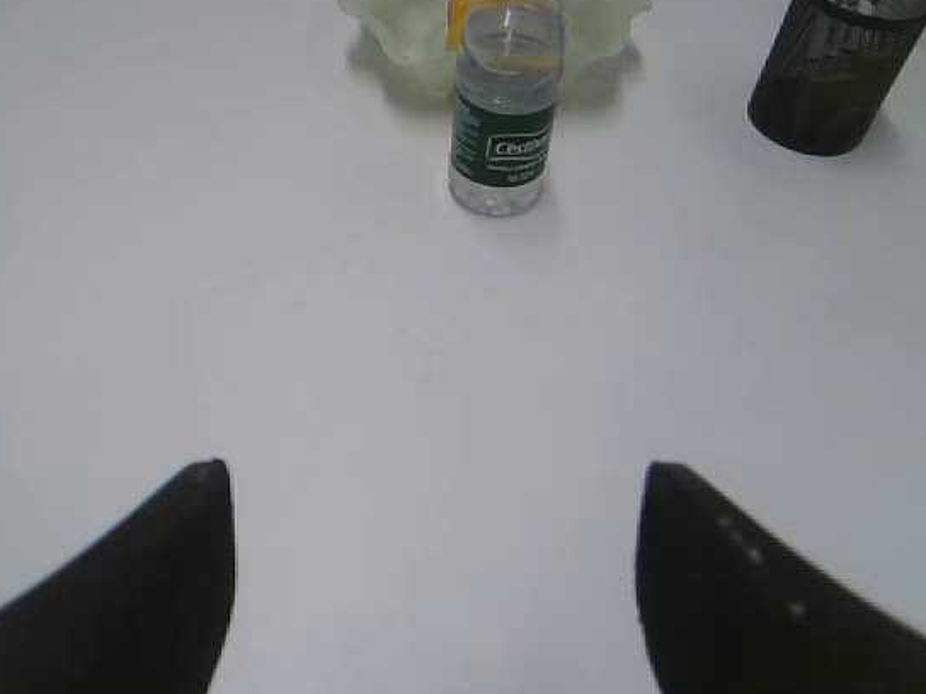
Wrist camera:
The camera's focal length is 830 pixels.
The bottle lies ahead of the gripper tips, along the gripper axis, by 35.0 centimeters.
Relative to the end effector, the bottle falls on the right.
